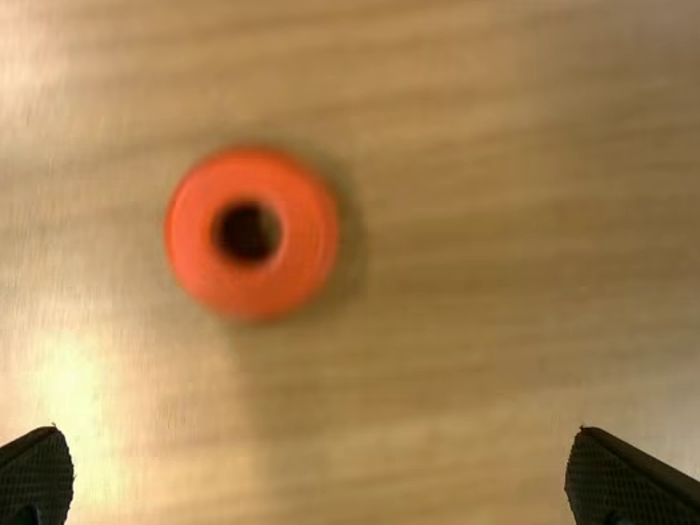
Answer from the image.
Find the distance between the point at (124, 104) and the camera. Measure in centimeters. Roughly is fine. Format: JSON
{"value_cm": 14}
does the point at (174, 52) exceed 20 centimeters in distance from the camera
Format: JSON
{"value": false}
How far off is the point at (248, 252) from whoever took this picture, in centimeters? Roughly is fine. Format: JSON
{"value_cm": 14}
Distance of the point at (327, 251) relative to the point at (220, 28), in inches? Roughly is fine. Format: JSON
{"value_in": 3}
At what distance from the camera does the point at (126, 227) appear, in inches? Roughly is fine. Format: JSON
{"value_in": 5}
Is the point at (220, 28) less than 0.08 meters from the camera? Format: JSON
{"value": false}
